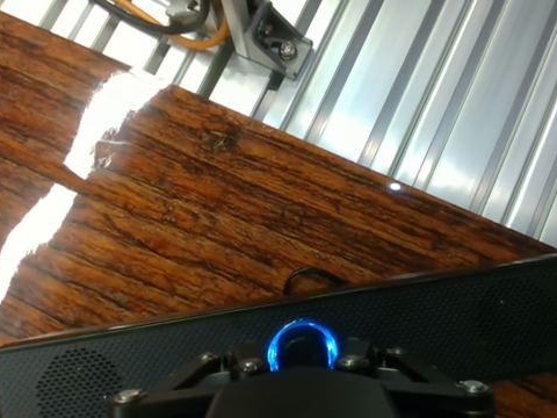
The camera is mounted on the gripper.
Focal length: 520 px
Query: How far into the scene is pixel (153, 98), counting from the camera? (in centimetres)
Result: 35.8 centimetres from the camera.
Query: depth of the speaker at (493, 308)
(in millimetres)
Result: That's 270 millimetres.
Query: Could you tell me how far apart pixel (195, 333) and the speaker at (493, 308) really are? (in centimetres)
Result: approx 15.5 centimetres
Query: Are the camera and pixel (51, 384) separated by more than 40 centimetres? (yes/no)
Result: No
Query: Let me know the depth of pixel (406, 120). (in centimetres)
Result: I'd estimate 35.2 centimetres.
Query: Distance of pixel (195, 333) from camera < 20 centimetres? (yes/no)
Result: No
